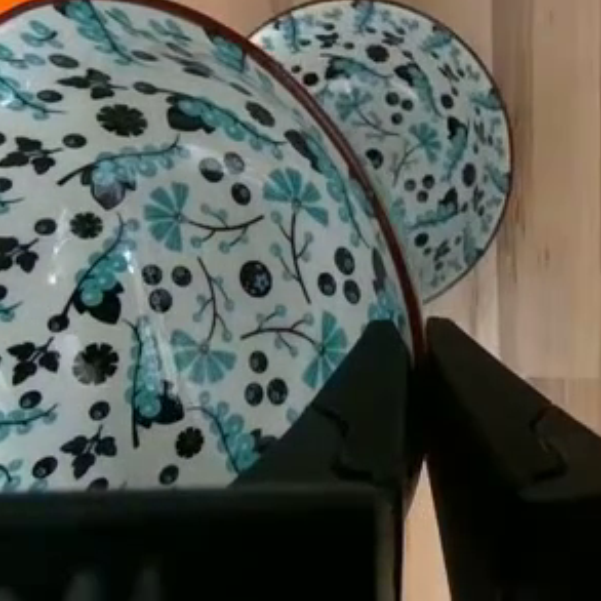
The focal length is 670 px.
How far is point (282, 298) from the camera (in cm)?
15.0
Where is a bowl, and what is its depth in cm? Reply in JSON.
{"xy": [401, 130], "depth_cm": 29.2}
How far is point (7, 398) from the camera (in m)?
0.156
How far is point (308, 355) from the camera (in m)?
0.148
